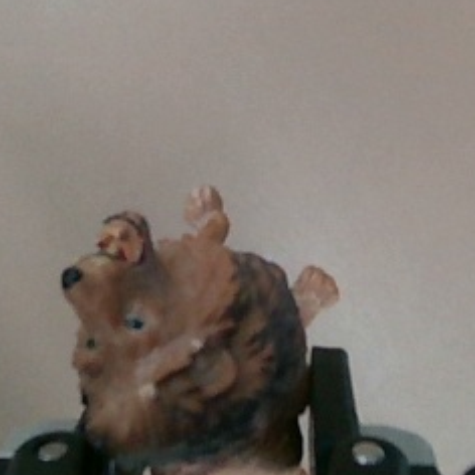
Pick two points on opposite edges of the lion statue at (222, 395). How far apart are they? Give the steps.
Physical size ≈ 3.5 cm
Edge pixels: (81, 395), (304, 395)
Size in the image = 304 - 81 = 223 px
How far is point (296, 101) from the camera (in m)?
0.519
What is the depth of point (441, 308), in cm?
57.3
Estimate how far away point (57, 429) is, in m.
0.125
